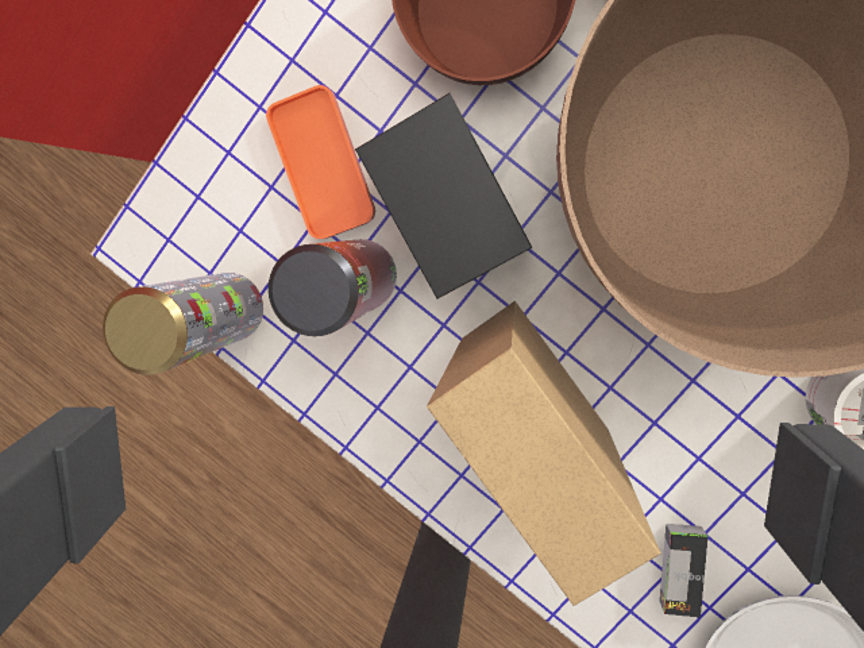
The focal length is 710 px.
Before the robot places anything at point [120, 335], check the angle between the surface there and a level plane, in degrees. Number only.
0
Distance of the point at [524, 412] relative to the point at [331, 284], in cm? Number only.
13.8
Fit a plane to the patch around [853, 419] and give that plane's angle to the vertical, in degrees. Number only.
90
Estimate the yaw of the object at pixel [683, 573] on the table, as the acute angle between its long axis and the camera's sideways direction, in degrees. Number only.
88
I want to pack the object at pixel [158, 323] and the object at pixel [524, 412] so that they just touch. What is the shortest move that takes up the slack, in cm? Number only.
15.3
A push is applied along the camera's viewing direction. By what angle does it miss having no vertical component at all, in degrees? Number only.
79
